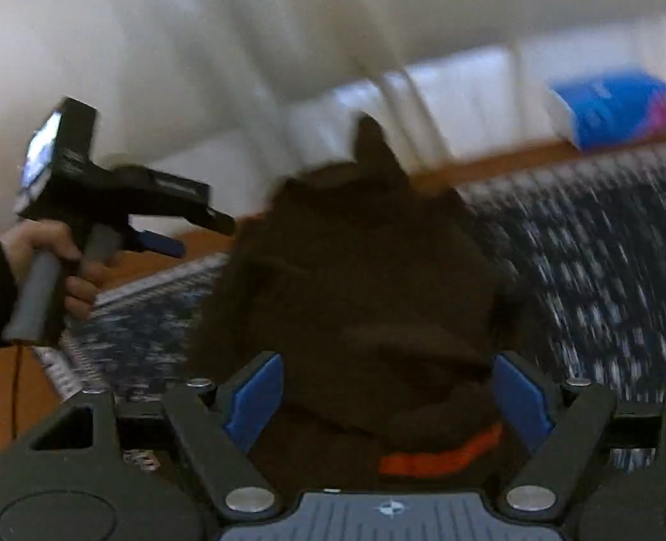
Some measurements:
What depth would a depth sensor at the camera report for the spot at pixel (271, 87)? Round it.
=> 55 centimetres
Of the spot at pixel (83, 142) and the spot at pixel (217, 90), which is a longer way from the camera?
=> the spot at pixel (217, 90)
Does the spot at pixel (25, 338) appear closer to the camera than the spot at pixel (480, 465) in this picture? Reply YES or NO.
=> NO
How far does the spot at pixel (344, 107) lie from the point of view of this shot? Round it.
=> 55 centimetres
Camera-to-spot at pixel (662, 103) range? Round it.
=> 40 centimetres
